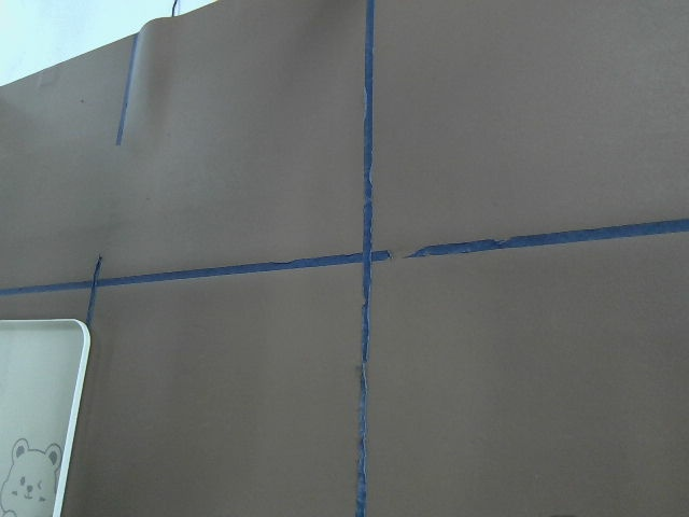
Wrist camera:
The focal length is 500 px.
**Question:** How far apart are the point at (x=536, y=126) and the point at (x=74, y=353) in real space, point to point (millimeters)?
**Answer:** Roughly 613 mm

**Question:** How much farther than the point at (x=500, y=476) is the point at (x=438, y=108) from the camera (millimeters)?
**Answer:** Roughly 108 mm

**Question:** The point at (x=205, y=281) from the point at (x=500, y=476), distance (millimeters)?
**Answer:** Roughly 373 mm

**Question:** checking depth order, the point at (x=205, y=281) or the point at (x=103, y=261) nearer the camera?
**Answer:** The point at (x=205, y=281)

